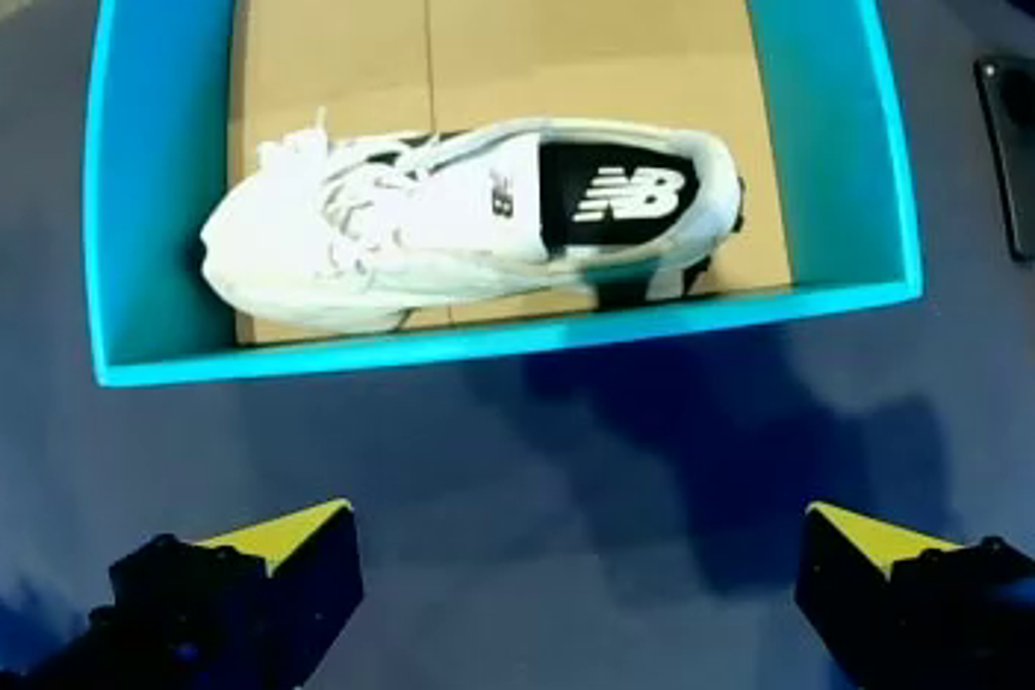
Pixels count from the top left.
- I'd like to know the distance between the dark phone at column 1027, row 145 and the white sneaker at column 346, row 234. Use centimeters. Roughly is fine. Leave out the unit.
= 47
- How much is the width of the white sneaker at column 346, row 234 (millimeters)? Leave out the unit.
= 75
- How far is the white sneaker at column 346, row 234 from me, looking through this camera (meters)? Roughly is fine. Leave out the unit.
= 0.28
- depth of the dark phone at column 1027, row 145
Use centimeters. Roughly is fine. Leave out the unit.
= 38
